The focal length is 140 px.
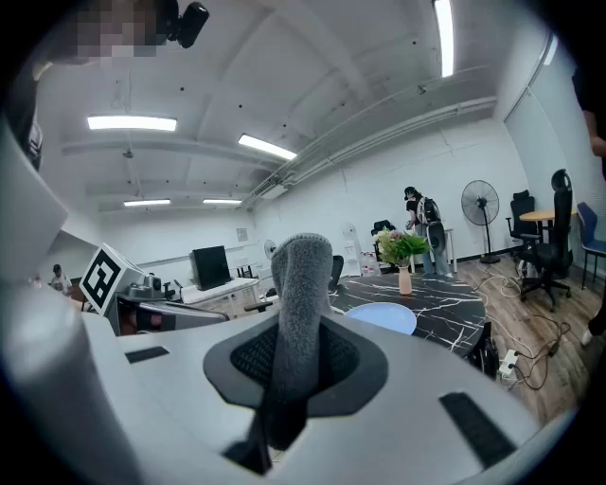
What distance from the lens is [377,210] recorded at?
2.868 meters

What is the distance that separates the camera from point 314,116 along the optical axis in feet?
8.171

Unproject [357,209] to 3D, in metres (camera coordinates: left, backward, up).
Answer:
(-1.266, -3.165, 0.710)

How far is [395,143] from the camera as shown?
241.1cm

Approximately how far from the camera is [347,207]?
3312mm

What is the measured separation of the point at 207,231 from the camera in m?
4.407

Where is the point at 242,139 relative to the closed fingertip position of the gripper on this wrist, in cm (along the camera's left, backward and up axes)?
(93.5, -176.5, 163.1)

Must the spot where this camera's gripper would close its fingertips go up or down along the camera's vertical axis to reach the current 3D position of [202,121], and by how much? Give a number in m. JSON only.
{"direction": "up", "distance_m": 2.159}

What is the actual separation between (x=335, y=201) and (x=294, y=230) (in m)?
1.625

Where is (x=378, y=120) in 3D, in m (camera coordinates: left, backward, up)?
(-1.569, -2.253, 2.494)

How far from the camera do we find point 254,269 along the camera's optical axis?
198.08 inches

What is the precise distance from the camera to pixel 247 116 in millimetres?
2082

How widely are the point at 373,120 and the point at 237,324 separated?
12.273 feet

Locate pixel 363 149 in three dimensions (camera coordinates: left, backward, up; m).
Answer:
(-1.281, -2.613, 1.944)

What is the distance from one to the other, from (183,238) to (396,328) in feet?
17.741

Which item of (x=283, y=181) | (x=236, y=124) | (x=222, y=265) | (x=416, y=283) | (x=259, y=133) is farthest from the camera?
(x=283, y=181)

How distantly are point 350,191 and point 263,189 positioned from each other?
8.197 ft

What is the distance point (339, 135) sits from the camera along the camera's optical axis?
277.4 cm

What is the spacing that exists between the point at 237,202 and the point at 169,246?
2.587 meters

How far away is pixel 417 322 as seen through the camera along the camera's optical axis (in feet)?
1.156

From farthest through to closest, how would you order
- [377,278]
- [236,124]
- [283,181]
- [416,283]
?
[283,181]
[236,124]
[377,278]
[416,283]

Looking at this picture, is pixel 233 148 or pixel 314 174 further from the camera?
pixel 314 174

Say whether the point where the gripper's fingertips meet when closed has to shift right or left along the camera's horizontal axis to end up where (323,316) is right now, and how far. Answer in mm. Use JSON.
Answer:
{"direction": "right", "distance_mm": 20}

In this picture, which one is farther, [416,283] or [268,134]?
[268,134]

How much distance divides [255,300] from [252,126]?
317.1cm

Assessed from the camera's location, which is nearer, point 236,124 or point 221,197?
point 236,124

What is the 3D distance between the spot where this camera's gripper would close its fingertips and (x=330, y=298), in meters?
0.714
